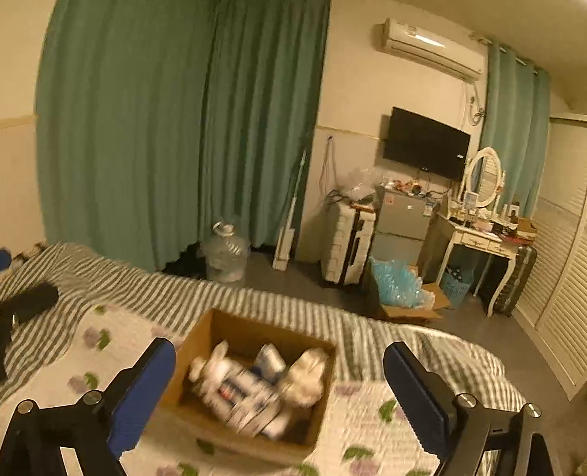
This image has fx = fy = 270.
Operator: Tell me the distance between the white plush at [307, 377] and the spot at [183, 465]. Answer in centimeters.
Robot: Close to 23 cm.
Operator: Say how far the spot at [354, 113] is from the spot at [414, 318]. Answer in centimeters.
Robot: Estimated: 151 cm.
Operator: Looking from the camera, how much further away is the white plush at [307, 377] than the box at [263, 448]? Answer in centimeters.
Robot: By about 9 cm.
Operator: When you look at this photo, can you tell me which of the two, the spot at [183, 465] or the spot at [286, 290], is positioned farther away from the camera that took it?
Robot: The spot at [286, 290] is the more distant one.
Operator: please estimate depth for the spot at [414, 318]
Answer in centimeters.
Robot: About 148 cm from the camera.
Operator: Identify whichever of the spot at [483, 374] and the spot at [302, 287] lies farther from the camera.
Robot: The spot at [302, 287], by depth.
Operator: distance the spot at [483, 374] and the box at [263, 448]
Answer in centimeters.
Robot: It comes to 41 cm.
